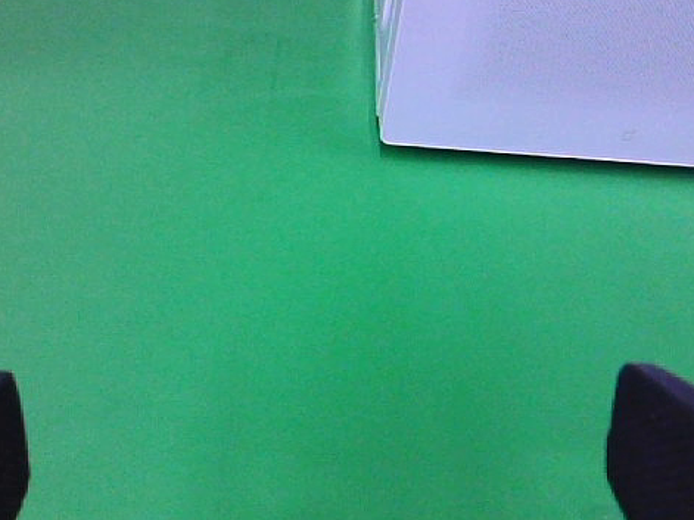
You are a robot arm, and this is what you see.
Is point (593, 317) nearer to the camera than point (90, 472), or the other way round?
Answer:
Point (90, 472)
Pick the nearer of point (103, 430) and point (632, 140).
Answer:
Point (103, 430)
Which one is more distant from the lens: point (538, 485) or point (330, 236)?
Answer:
Point (330, 236)
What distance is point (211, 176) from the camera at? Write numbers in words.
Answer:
Twenty-one inches
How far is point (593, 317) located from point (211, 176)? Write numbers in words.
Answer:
Eleven inches
